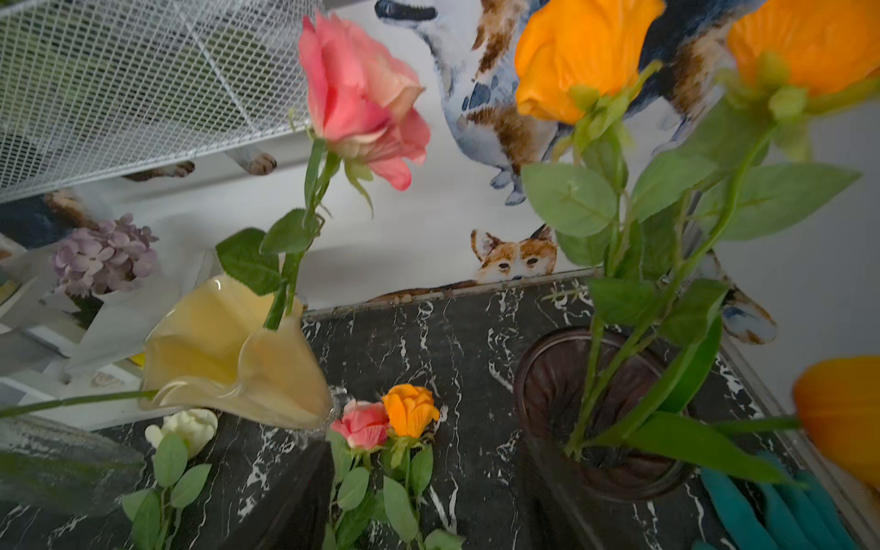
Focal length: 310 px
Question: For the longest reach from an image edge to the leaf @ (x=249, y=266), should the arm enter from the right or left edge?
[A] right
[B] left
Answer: A

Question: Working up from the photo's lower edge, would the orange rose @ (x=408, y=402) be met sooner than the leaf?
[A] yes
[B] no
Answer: A

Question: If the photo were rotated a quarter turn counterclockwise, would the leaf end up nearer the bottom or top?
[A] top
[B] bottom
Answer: B

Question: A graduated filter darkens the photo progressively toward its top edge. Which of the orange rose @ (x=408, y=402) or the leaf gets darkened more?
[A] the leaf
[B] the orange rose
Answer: A

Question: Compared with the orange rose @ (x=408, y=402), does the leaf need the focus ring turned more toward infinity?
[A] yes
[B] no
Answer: B

